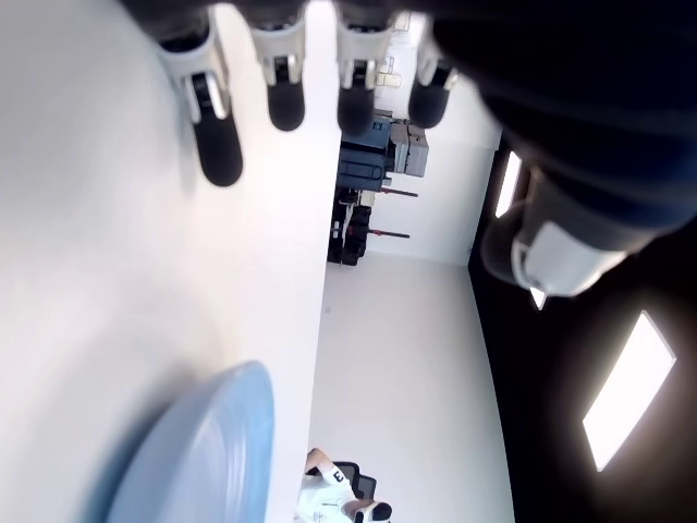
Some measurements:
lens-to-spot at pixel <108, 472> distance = 0.10 meters.
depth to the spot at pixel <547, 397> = 3.56 meters.
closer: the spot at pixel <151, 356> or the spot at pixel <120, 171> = The spot at pixel <120, 171>.
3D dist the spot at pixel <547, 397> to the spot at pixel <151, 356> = 4.01 meters.
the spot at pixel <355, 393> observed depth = 3.84 meters.
